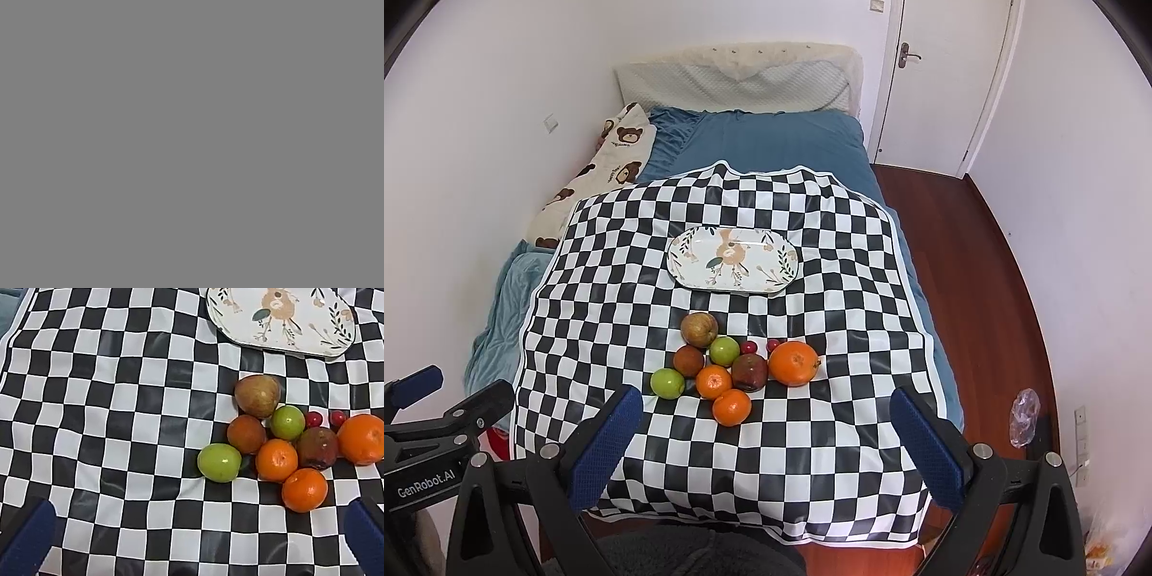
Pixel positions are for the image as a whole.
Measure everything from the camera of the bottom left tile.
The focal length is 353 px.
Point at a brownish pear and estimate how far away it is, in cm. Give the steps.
Position in the image: (256, 396)
Edge pixels: (234, 397), (280, 397)
Size in the image = 280 - 234 = 46 px
Physical size ≈ 6.6 cm
Depth = focal length · physical size / size in the image = 353 · 6.6 / 46 = 50.6 cm
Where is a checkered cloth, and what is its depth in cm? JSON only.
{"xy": [138, 408], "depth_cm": 50.4}
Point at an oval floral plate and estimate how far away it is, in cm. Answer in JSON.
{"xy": [280, 311], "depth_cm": 60.3}
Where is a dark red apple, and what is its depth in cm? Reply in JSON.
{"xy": [317, 447], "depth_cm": 47.7}
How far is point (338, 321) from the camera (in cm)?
59.6
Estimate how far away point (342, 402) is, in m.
0.534
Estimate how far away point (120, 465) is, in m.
0.486
